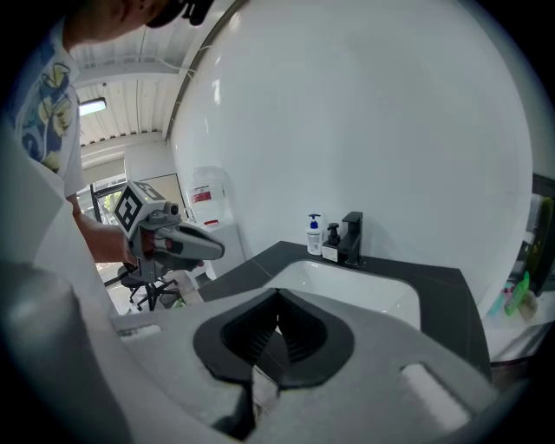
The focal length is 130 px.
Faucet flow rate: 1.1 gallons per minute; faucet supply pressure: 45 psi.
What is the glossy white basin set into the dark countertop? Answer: A sink
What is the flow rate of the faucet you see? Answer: The faucet's flow rate is 1.1 gallons per minute.
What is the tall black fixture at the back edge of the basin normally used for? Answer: Dispensing water
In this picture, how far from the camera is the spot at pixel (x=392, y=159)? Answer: ~304 millimetres
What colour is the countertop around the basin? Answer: The countertop is black.
